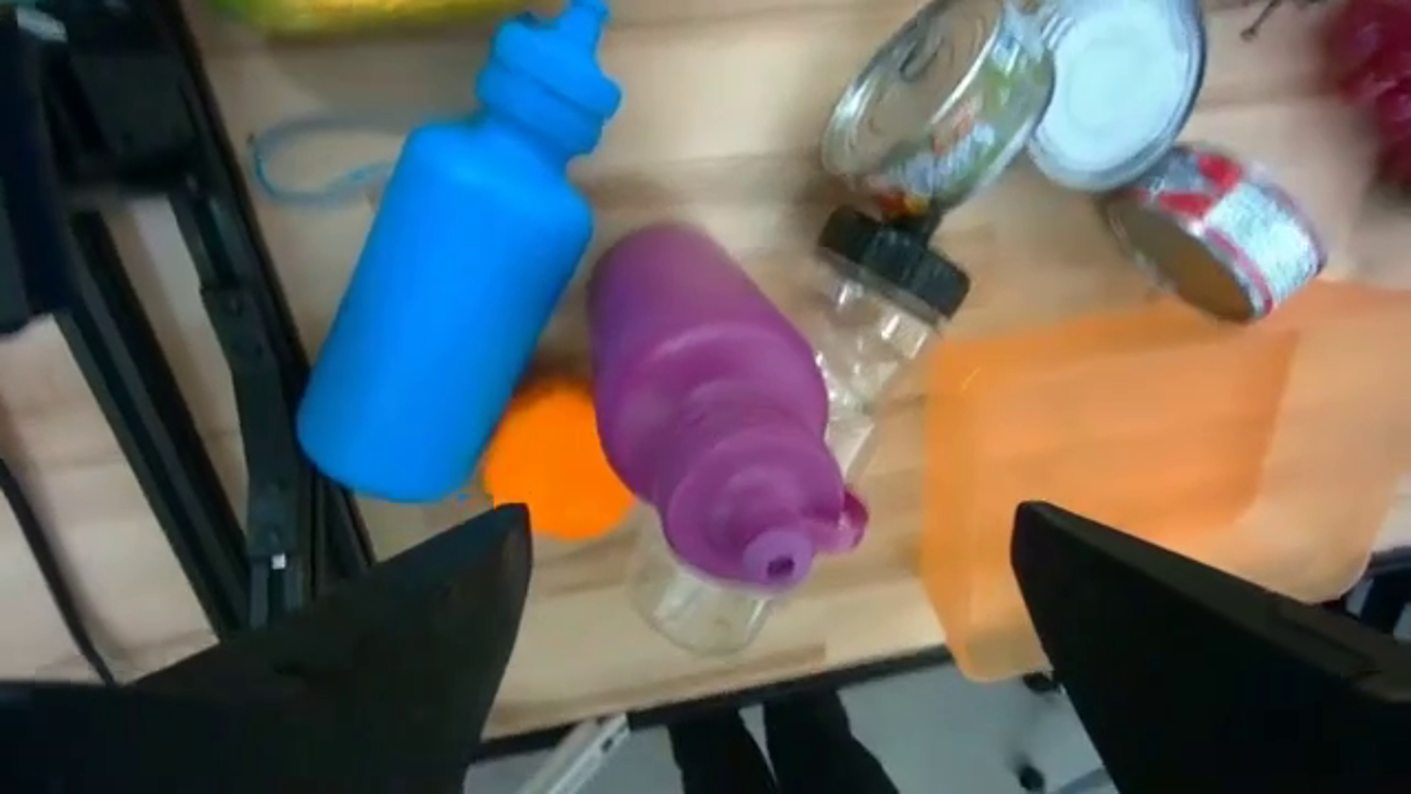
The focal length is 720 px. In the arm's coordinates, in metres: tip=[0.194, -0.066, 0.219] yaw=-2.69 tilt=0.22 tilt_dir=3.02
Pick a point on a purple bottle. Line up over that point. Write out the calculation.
Purple bottle: at (717, 431)
Going straight down, the gripper lands at: (638, 212)
Error right in the picture ≈ 0.002 m
Error up in the picture ≈ -0.018 m
Picture right, in the arm's axes = (cos(yaw), sin(yaw)) = (cos(-2.69), sin(-2.69)) = (-0.900, -0.436)
Picture up, in the arm's axes = (-sin(yaw), cos(yaw)) = (0.436, -0.900)
Move = error right × picture right + error up × picture up = 0.002 × (-0.900, -0.436) + (-0.018) × (0.436, -0.900) = (-0.010, 0.015) m
Goal = tip + move = (0.194, -0.066) + (-0.010, 0.015) = (0.184, -0.051) m
Length of the move = √((-0.010)² + 0.015²) = 0.018 m
Lined up before moving (within 0.02 m)? 0.018 < 0.02, so yes
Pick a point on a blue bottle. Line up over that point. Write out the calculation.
Blue bottle: at (442, 287)
Going straight down, the gripper lands at: (638, 212)
Error right in the picture ≈ -0.075 m
Error up in the picture ≈ -0.009 m
Picture right, in the arm's axes = (cos(yaw), sin(yaw)) = (cos(-2.69), sin(-2.69)) = (-0.900, -0.436)
Picture up, in the arm's axes = (-sin(yaw), cos(yaw)) = (0.436, -0.900)
Move = error right × picture right + error up × picture up = -0.075 × (-0.900, -0.436) + (-0.009) × (0.436, -0.900) = (0.064, 0.041) m
Goal = tip + move = (0.194, -0.066) + (0.064, 0.041) = (0.258, -0.025) m
Length of the move = √(0.064² + 0.041²) = 0.076 m
Lined up before moving (within 0.02 m)? 0.076 ≥ 0.02, so no
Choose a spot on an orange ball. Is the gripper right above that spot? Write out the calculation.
Orange ball: at (552, 459)
Going straight down, the gripper lands at: (638, 212)
Error right in the picture ≈ -0.046 m
Error up in the picture ≈ -0.091 m
Picture right, in the arm's axes = (cos(yaw), sin(yaw)) = (cos(-2.69), sin(-2.69)) = (-0.900, -0.436)
Picture up, in the arm's axes = (-sin(yaw), cos(yaw)) = (0.436, -0.900)
Move = error right × picture right + error up × picture up = -0.046 × (-0.900, -0.436) + (-0.091) × (0.436, -0.900) = (0.002, 0.102) m
Goal = tip + move = (0.194, -0.066) + (0.002, 0.102) = (0.196, 0.036) m
Length of the move = √(0.002² + 0.102²) = 0.102 m
Lined up (within 0.02 m)? 0.102 ≥ 0.02, so no
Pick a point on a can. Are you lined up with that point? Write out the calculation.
Can: at (1213, 221)
Going straight down, the gripper lands at: (638, 212)
Error right in the picture ≈ 0.234 m
Error up in the picture ≈ 0.000 m
Picture right, in the arm's axes = (cos(yaw), sin(yaw)) = (cos(-2.69), sin(-2.69)) = (-0.900, -0.436)
Picture up, in the arm's axes = (-sin(yaw), cos(yaw)) = (0.436, -0.900)
Move = error right × picture right + error up × picture up = 0.234 × (-0.900, -0.436) + 0.000 × (0.436, -0.900) = (-0.211, -0.102) m
Goal = tip + move = (0.194, -0.066) + (-0.211, -0.102) = (-0.017, -0.168) m
Length of the move = √((-0.211)² + (-0.102)²) = 0.234 m
Lined up (within 0.02 m)? 0.234 ≥ 0.02, so no
